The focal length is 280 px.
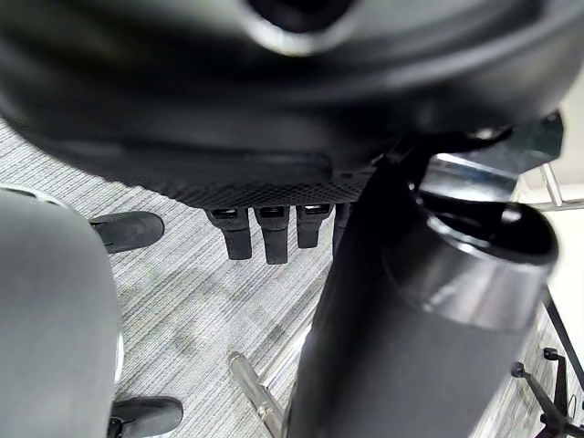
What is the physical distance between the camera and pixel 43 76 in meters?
0.044

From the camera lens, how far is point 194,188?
2.93 inches

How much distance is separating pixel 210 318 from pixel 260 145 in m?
0.628

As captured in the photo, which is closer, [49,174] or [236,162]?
[236,162]

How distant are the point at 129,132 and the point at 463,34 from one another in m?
0.057

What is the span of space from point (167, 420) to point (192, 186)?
622 millimetres

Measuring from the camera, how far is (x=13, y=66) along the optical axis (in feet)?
0.140

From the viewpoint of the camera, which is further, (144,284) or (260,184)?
(144,284)

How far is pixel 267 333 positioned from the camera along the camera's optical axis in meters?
0.675

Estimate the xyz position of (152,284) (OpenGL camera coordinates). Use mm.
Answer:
(-307, -109, -563)

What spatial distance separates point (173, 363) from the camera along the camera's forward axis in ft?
1.886

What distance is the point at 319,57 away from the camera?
1.69 inches

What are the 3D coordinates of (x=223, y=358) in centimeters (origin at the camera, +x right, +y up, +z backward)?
(-18.2, -28.5, -62.2)

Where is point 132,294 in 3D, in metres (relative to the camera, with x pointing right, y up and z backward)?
(-0.337, -0.125, -0.548)

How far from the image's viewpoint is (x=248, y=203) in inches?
3.75

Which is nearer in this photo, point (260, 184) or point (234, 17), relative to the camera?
point (234, 17)

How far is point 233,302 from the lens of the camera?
638 millimetres

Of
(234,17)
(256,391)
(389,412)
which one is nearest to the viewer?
(234,17)

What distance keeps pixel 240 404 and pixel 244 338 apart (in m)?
0.148

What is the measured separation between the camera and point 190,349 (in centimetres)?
59.1

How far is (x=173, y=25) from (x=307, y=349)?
0.256 ft

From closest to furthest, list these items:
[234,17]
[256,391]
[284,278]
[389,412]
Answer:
[234,17] < [389,412] < [256,391] < [284,278]

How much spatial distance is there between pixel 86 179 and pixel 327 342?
0.625 m
